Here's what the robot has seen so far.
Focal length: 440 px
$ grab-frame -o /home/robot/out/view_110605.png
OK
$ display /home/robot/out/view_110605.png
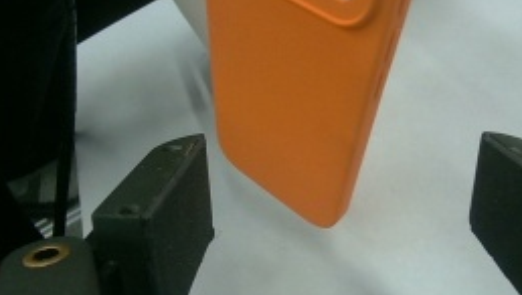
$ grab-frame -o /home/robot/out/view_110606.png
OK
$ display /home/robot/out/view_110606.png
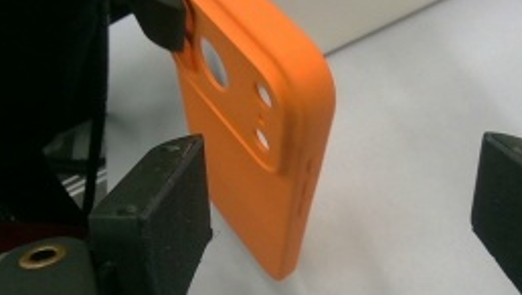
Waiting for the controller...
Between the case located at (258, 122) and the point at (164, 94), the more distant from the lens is the point at (164, 94).
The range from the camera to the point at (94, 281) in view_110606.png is 67 millimetres.
